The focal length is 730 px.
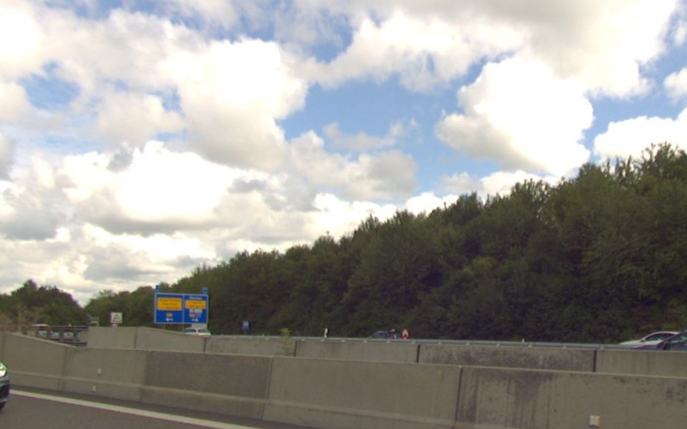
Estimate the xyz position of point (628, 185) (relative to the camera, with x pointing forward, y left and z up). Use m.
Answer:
(65.20, -26.31, 2.67)

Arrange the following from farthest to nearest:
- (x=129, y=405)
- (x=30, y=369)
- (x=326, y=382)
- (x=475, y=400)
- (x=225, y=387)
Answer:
(x=30, y=369) > (x=129, y=405) > (x=225, y=387) > (x=326, y=382) > (x=475, y=400)

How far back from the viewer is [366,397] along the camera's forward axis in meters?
8.88

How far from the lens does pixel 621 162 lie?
73.4 metres

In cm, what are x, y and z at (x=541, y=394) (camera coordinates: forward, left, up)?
(703, -201, -177)

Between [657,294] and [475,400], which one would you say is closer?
[475,400]

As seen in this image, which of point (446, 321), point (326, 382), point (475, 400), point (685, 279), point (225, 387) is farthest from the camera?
point (446, 321)

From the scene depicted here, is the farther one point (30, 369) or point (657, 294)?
point (657, 294)

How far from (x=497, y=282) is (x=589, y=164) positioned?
1813cm

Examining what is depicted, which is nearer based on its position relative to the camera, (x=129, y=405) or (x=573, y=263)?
(x=129, y=405)

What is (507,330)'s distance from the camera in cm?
6377

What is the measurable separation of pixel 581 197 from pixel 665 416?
210 ft

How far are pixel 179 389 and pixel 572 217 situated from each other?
59.3m

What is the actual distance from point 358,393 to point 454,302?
2543 inches

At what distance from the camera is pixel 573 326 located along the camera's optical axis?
190ft

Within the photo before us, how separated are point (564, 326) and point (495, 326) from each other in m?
7.84

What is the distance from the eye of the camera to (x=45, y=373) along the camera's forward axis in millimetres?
16032

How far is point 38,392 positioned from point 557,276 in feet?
180

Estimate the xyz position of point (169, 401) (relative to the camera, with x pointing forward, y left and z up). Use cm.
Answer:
(1212, 286, -303)

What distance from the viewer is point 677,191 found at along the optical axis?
5546cm

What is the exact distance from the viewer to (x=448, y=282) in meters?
78.6

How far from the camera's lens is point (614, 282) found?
57.4 metres

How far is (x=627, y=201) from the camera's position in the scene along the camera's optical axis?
183 ft
